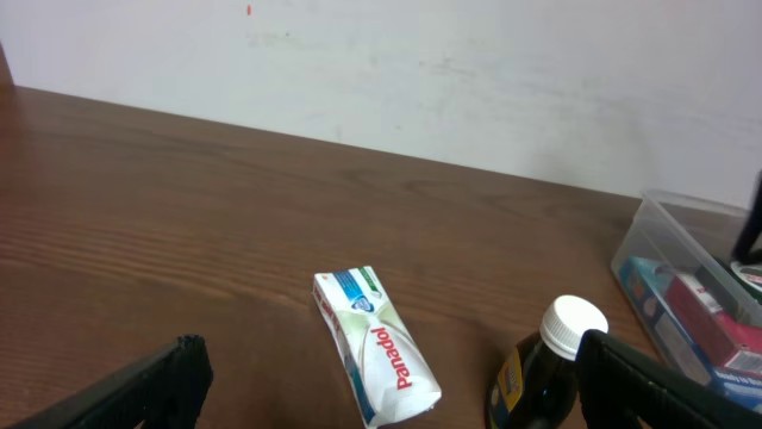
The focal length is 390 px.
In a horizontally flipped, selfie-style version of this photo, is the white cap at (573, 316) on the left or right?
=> left
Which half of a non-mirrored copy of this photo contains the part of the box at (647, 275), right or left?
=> right
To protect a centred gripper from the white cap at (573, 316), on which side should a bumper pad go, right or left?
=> right
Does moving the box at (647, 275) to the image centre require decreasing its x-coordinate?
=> yes
